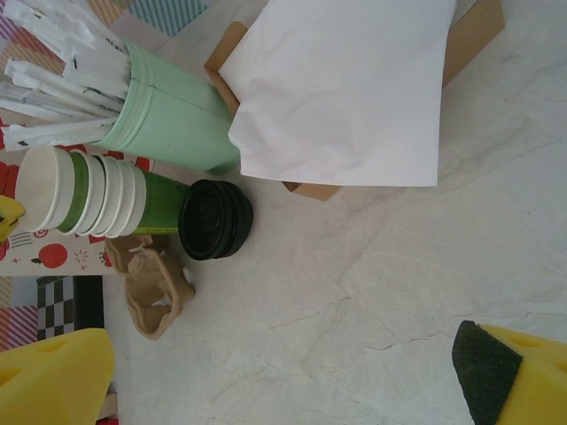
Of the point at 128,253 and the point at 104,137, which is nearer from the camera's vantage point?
the point at 104,137

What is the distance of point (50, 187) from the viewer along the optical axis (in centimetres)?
31.3

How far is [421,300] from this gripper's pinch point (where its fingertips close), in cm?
22.7

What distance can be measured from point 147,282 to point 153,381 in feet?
0.472

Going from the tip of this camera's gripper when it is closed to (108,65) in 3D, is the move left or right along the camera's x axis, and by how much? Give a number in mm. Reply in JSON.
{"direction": "left", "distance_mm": 139}

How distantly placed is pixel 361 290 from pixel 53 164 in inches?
11.94

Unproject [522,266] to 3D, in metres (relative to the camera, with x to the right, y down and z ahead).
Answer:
(0.173, 0.037, 0.246)

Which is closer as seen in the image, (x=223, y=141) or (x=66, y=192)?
(x=66, y=192)

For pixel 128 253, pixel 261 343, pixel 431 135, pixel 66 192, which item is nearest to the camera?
pixel 431 135

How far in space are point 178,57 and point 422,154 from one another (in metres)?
0.436

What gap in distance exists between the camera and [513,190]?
0.254m

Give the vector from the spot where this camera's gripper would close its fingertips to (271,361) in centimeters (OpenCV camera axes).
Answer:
(-1.0, 12.3, 27.8)

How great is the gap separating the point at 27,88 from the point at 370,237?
0.349 m

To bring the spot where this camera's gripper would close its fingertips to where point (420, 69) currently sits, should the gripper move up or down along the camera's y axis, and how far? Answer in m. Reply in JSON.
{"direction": "up", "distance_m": 0.137}

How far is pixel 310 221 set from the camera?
1.174ft

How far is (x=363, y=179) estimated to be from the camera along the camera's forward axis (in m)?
0.264

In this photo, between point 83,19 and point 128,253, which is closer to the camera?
point 83,19

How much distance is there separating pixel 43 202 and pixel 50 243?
7.43 inches

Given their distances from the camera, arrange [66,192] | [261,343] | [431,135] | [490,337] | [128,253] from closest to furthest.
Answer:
[490,337] < [431,135] < [66,192] < [261,343] < [128,253]

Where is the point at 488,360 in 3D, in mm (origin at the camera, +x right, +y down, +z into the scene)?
(48, 34, 79)

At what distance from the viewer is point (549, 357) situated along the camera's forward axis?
7.0 cm

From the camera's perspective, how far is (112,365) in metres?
0.094

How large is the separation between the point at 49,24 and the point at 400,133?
0.278m

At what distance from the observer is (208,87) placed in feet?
1.246

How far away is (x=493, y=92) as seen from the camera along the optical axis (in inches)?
10.54

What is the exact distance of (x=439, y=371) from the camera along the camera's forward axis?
0.271 metres

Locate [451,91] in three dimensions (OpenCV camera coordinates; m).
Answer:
(0.143, -0.101, 0.286)
